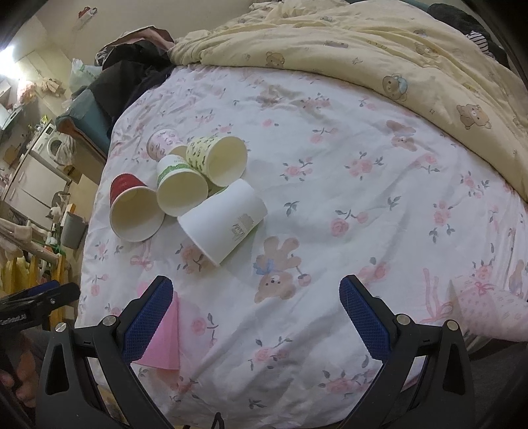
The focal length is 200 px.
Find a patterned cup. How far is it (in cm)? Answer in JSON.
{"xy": [220, 158], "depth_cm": 25.5}
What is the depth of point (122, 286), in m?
0.253
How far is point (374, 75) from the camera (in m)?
0.244
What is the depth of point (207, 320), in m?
0.207
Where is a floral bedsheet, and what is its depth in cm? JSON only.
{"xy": [365, 189], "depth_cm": 22.0}
